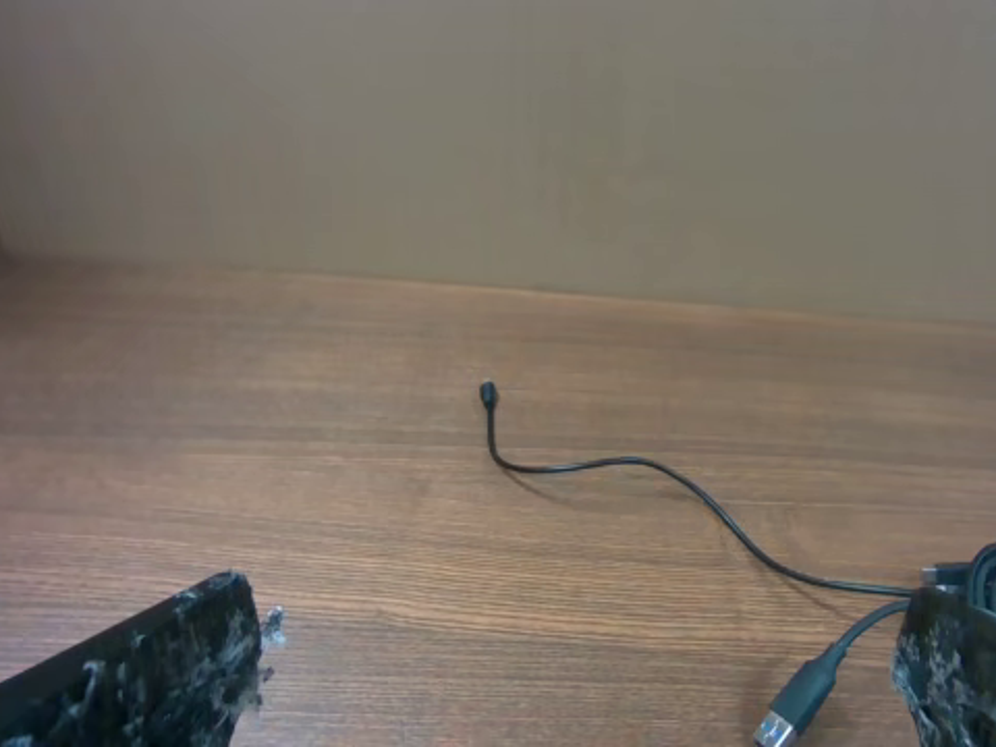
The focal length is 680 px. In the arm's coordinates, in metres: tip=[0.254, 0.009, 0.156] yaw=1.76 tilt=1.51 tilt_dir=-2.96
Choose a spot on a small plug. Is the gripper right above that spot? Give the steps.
Small plug: pixel (806, 692)
Spot straight below the gripper: below the image
Error right in the image ≈ 0.094 m
Error up in the image ≈ 0.097 m
Image right, in the arm's axes = (cos(yaw), sin(yaw)) = (cos(1.76), sin(1.76)) = (-0.188, 0.982)
Image up, in the arm's axes = (-sin(yaw), cos(yaw)) = (-0.982, -0.188)
Move = error right · image right + error up · image up = 0.094 · (-0.188, 0.982) + 0.097 · (-0.982, -0.188) = (-0.113, 0.074) m
Goal = tip + move = (0.254, 0.009) + (-0.113, 0.074) = (0.141, 0.083) m
Distance to move = √((-0.113)² + 0.074²) = 0.135 m
Lined up (within 0.02 m)? 0.135 ≥ 0.02, so no
